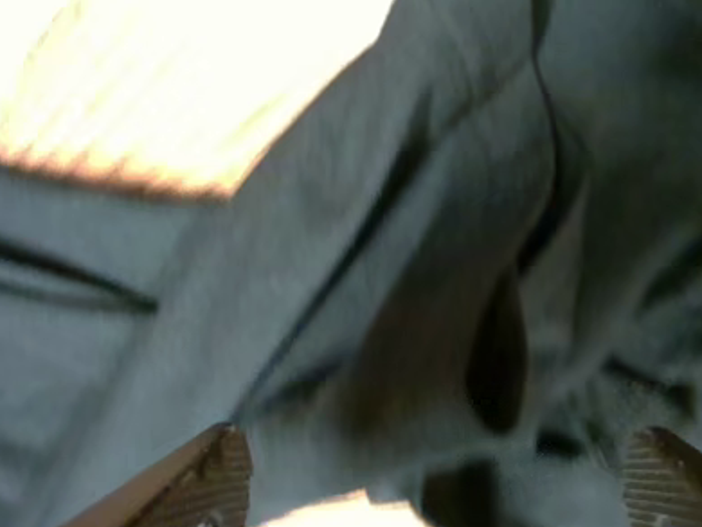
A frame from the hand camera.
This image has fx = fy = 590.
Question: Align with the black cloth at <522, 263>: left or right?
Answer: Right.

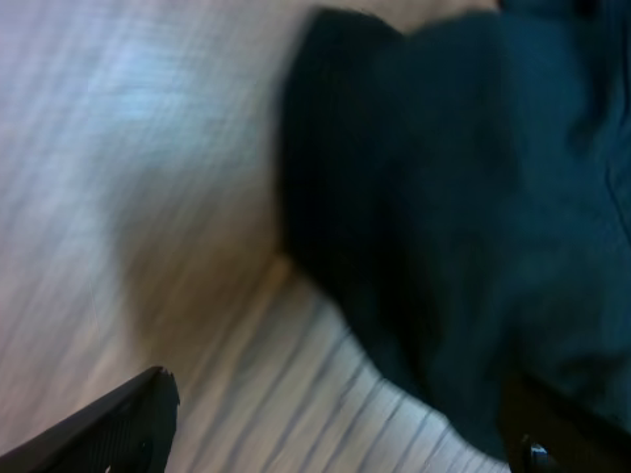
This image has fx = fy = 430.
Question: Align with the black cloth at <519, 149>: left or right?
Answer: Right.

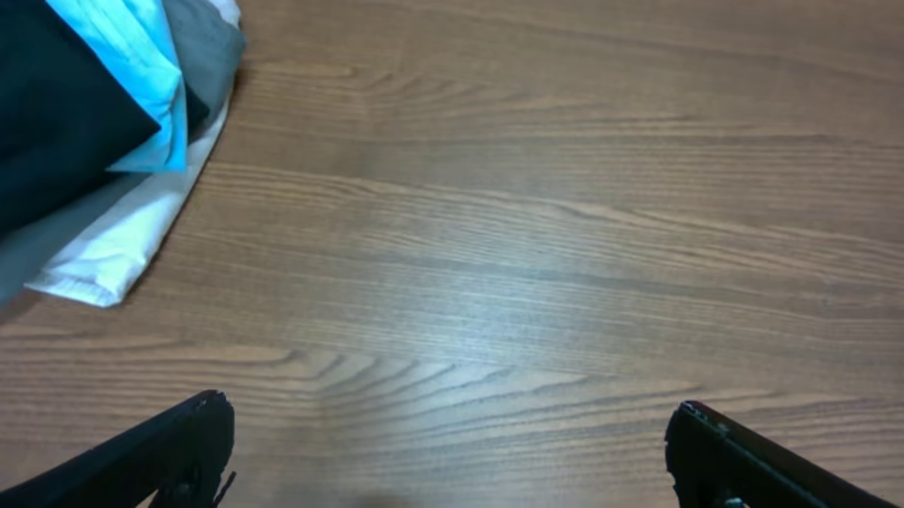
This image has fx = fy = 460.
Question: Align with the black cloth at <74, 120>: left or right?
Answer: Left.

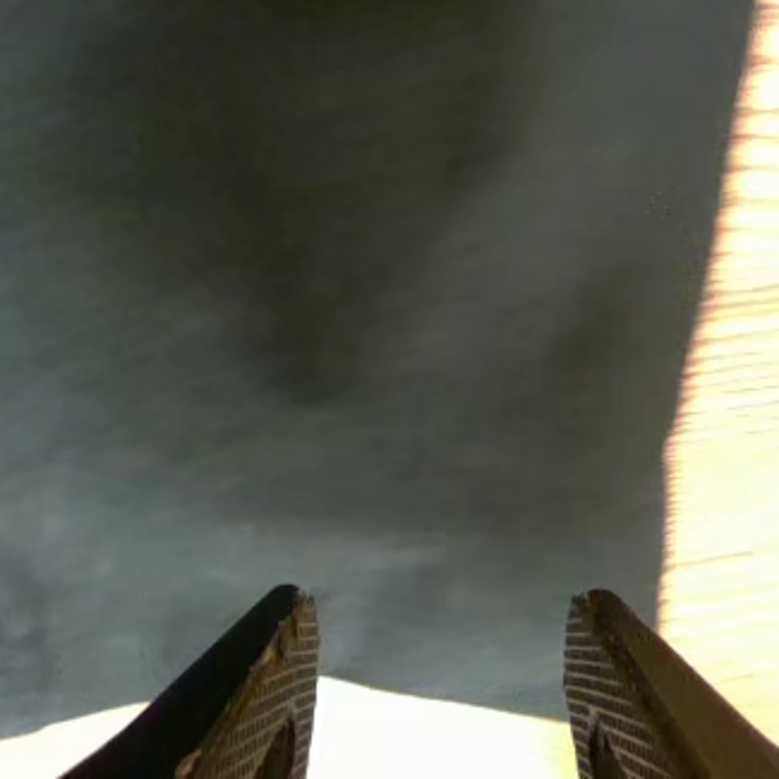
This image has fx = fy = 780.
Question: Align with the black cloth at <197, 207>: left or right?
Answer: Left.

